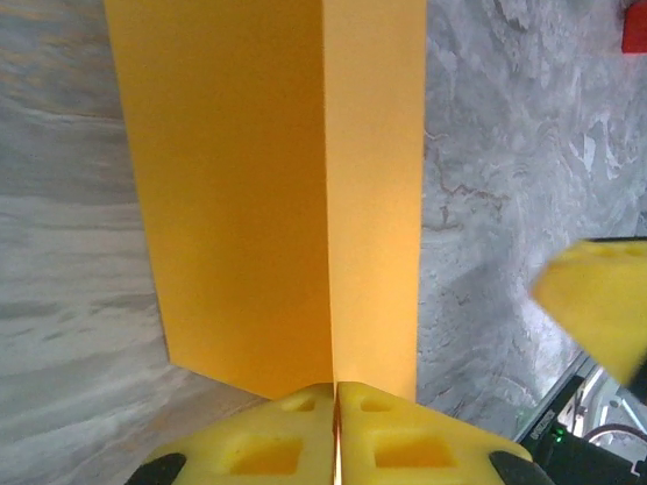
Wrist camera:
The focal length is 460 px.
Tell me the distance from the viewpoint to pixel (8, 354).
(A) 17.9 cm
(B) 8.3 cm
(B) 8.3 cm
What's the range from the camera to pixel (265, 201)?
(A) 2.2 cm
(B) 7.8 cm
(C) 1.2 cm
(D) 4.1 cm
(B) 7.8 cm
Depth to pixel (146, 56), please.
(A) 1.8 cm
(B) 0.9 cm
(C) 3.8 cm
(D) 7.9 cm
(D) 7.9 cm
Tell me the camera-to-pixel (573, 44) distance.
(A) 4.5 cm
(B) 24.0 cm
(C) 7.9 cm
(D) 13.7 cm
(B) 24.0 cm
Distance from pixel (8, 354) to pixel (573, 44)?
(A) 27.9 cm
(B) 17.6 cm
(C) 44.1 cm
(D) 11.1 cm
(A) 27.9 cm
